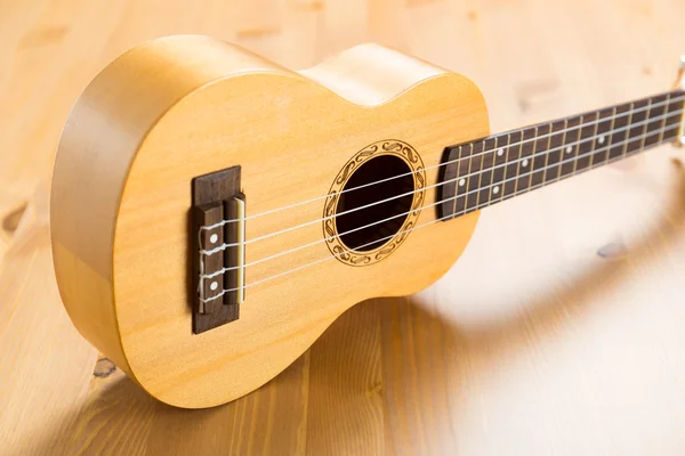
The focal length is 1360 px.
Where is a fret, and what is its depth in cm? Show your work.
Position in the image: (461, 180)
Edges: (458, 216), (465, 144)
Apparent size = √((465 - 458)² + (216 - 144)²) = 72 px
Real size ≈ 4.1 cm
Distance = focal length × real size / apparent size = 1360 × 4.1 / 72 = 77.4 cm
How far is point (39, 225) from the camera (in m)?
0.848
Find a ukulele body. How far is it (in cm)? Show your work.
Position in the image: (281, 167)
Edges: (58, 283), (480, 95)
Apparent size = √((480 - 58)² + (283 - 95)²) = 462 px
Real size ≈ 23.1 cm
Distance = focal length × real size / apparent size = 1360 × 23.1 / 462 = 68.0 cm
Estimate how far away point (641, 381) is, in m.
0.755
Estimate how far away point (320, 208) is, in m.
0.715
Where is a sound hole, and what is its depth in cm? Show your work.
Position in the image: (372, 195)
Edges: (351, 249), (397, 157)
Apparent size = √((397 - 351)² + (249 - 157)²) = 103 px
Real size ≈ 5.8 cm
Distance = focal length × real size / apparent size = 1360 × 5.8 / 103 = 76.6 cm
